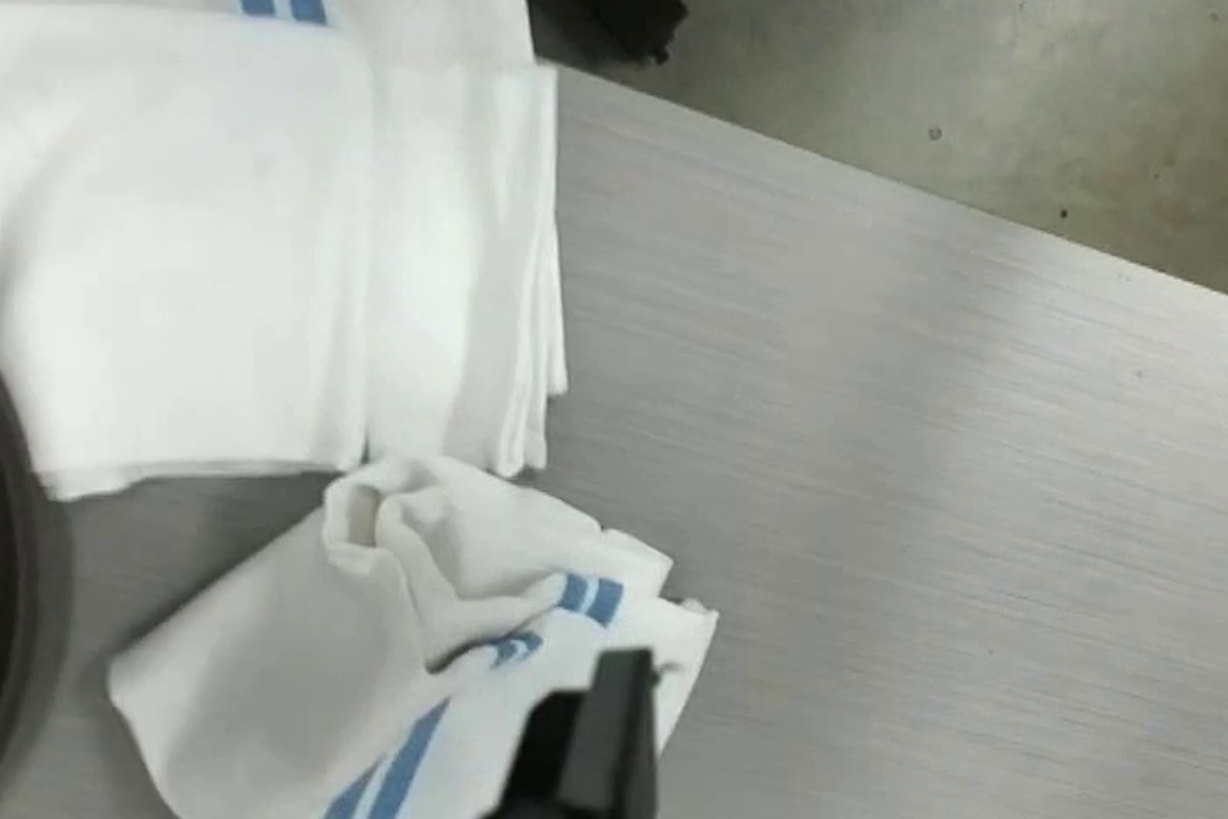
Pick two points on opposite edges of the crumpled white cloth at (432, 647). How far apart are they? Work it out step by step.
True span ≈ 19.4 cm
Endpoints: (157, 790), (638, 541)
Span in the image = √((638 - 157)² + (790 - 541)²) = 542 px
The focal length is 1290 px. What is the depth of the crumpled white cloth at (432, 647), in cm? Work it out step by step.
Depth = focal length · true span / span in the image = 1290 · 19.4 / 542 = 46.2 cm
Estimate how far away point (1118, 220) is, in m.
1.478
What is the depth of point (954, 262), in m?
0.473
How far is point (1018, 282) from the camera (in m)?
0.477
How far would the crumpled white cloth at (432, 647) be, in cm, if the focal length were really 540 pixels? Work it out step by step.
Depth = focal length · true span / span in the image = 540 · 19.4 / 542 = 19.3 cm
